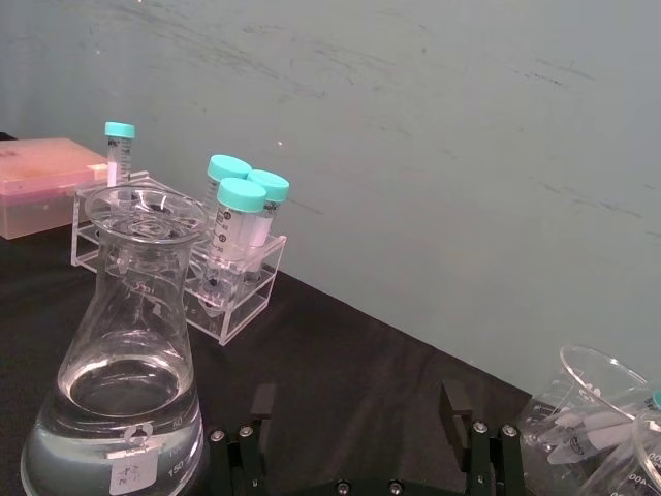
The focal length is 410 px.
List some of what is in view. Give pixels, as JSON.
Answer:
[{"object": "beaker", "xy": [129, 352]}, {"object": "clear glass cup", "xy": [589, 414]}, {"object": "tube rack", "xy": [253, 295]}]

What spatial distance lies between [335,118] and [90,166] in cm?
37.9

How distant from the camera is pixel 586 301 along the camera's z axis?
0.625 metres

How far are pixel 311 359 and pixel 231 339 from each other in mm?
69

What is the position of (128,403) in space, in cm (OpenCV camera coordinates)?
(-8.3, 6.4, 16.6)

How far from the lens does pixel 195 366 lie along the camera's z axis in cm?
29.8

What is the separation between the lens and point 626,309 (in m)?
0.610

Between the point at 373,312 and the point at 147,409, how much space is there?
60.4 cm

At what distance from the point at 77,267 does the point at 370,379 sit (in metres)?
0.268

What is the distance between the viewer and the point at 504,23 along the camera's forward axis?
0.538 m

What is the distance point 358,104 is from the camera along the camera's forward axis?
2.088ft

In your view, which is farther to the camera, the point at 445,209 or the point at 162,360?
the point at 445,209

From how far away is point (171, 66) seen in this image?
0.723 meters

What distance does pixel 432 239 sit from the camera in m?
0.670

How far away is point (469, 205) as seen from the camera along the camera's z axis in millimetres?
633

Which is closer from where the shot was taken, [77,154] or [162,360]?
[162,360]

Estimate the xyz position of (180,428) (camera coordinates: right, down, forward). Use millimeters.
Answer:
(-69, 82, 185)

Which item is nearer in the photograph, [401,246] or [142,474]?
[142,474]
